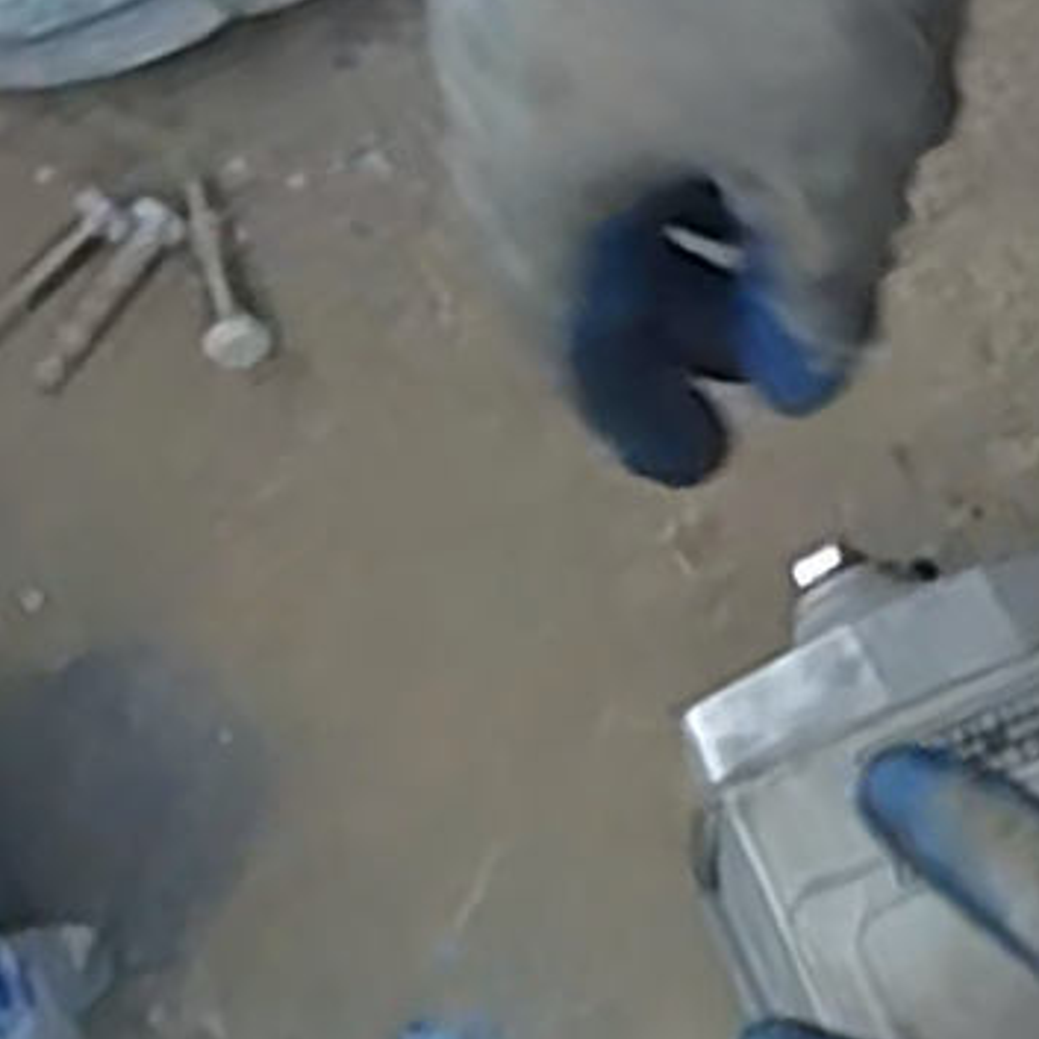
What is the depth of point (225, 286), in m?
0.58
